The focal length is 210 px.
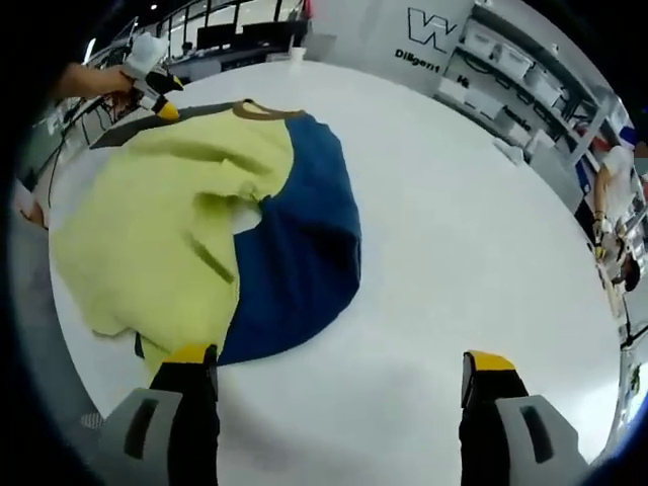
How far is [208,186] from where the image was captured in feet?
0.575

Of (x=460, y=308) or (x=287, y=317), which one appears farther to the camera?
(x=460, y=308)

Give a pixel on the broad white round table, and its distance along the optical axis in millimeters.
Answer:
(475, 254), 203 millimeters

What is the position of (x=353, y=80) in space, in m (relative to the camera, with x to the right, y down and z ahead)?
(0.058, -0.585, 0.548)

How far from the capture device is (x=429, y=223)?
0.693 ft

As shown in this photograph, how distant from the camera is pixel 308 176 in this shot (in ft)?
0.646

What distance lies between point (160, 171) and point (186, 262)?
155 millimetres

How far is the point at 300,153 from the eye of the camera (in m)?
0.219

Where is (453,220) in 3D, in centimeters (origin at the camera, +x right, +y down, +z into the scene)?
(13.8, -3.9, 22.5)

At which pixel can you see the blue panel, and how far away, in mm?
[304,254], 151 mm

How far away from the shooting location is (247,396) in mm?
101

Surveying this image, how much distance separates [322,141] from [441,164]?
20.0 centimetres

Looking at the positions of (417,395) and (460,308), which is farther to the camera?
(460,308)

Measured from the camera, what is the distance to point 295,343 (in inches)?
4.87

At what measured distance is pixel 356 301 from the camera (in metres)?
0.150

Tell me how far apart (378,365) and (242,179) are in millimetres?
194

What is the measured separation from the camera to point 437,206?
0.761 feet

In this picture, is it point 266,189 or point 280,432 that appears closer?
point 280,432

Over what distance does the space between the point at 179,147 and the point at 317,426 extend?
338 mm
